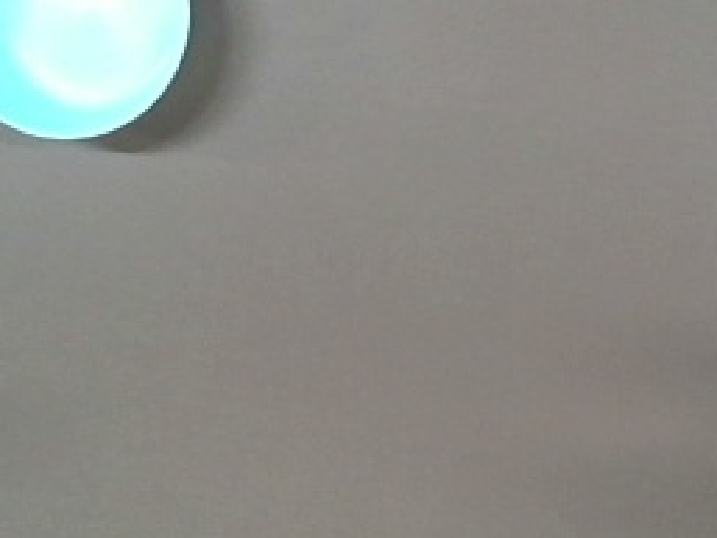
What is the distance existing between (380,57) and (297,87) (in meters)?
0.045

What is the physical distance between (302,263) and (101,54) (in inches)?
5.67

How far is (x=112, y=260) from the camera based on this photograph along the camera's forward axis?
1.859 feet

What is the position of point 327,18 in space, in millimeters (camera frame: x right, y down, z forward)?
(-14, -125, 536)

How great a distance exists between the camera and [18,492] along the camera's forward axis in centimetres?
59.2

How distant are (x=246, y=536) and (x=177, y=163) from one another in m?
0.200

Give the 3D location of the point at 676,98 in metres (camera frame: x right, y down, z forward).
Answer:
(0.158, -0.085, 0.522)

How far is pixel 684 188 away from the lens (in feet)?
1.734

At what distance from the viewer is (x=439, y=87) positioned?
53.5cm

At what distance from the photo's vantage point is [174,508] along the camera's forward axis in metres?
0.584

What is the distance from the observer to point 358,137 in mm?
543

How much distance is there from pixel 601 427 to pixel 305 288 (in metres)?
0.168

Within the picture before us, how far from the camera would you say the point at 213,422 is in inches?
22.60

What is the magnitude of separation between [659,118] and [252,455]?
0.892 ft

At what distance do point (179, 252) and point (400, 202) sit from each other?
0.380 feet

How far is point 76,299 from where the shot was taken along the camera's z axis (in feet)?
1.876

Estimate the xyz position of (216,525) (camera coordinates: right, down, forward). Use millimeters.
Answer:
(-74, 135, 583)

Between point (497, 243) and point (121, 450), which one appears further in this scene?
point (121, 450)

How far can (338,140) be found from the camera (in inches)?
21.44
